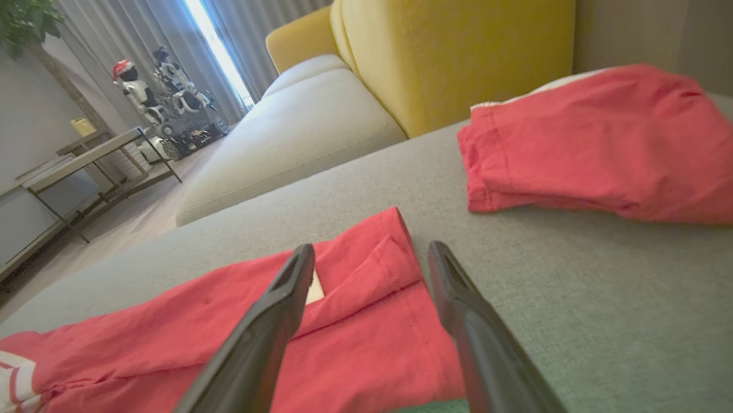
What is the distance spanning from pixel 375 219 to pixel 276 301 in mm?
127

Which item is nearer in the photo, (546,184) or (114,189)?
(546,184)

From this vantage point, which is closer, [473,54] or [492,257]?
[492,257]

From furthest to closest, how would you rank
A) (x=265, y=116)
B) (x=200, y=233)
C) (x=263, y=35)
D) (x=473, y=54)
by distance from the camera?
(x=263, y=35) > (x=265, y=116) > (x=473, y=54) > (x=200, y=233)

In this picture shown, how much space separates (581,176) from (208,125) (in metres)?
3.512

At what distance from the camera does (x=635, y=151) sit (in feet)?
0.519

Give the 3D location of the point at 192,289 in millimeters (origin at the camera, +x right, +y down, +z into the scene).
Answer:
(-139, 48, 223)

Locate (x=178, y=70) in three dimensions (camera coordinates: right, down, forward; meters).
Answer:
(-1.910, -1.603, 2.785)

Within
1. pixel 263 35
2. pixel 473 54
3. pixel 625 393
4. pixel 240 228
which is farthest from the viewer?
pixel 263 35

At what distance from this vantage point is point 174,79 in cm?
280.9

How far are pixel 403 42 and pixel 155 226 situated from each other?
1726 millimetres

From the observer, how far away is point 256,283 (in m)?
0.218

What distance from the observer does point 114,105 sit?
3015mm

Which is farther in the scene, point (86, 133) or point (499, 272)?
point (86, 133)

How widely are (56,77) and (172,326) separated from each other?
12.317ft

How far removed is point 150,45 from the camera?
2888 millimetres

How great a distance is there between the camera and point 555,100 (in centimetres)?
22.2

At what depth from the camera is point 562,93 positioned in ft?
0.743

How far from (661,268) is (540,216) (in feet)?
0.225

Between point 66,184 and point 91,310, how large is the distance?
2.627m

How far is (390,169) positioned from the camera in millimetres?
321

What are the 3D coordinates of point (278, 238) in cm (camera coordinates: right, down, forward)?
(-8.9, 0.9, 28.2)

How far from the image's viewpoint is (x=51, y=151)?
2.167 m
